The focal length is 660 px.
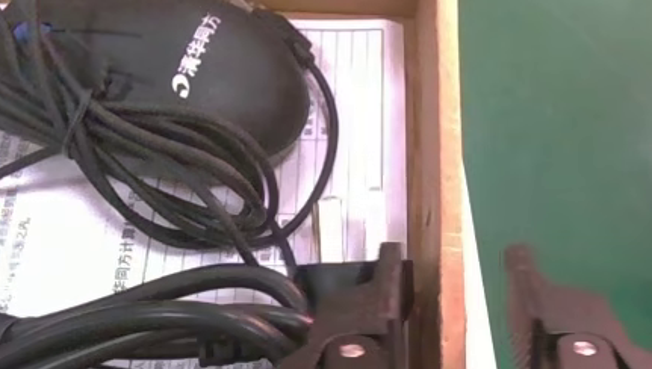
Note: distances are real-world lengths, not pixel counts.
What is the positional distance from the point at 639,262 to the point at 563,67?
1.104 ft

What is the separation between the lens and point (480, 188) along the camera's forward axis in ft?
3.05

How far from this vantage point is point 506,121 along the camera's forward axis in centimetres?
97.8

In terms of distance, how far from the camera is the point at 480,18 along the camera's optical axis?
41.82 inches

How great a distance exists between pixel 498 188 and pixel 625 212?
0.19m

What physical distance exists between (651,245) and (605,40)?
360mm

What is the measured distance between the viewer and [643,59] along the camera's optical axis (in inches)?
40.63

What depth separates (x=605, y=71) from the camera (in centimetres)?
102.1

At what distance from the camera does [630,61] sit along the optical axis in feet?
3.38

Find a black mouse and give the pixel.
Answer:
(183, 59)

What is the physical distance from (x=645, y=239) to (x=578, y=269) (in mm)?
115

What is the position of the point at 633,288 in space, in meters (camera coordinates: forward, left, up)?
(0.854, -0.423, -0.141)

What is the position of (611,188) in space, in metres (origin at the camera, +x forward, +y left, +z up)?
(0.927, -0.419, -0.003)

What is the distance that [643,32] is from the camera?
105.7 centimetres

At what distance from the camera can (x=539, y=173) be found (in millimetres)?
941
